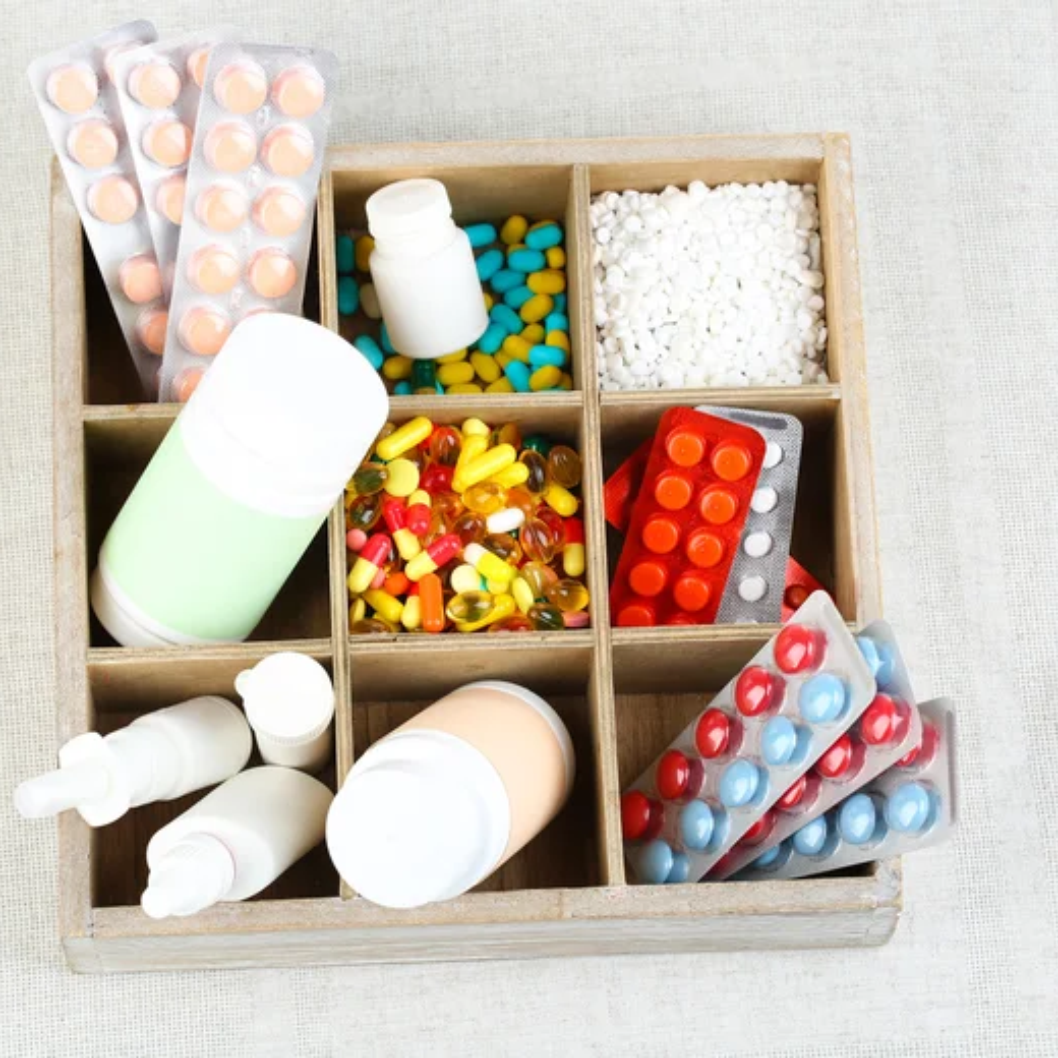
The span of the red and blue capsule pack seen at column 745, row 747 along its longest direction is 0.088 metres.
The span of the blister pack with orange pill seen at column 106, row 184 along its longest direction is 0.101 metres.
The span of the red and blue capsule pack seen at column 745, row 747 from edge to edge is 0.030 metres.
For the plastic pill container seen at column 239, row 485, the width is 0.047 metres.
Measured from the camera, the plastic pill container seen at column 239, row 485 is 0.693 metres away.
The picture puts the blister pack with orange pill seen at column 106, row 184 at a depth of 0.745 metres.
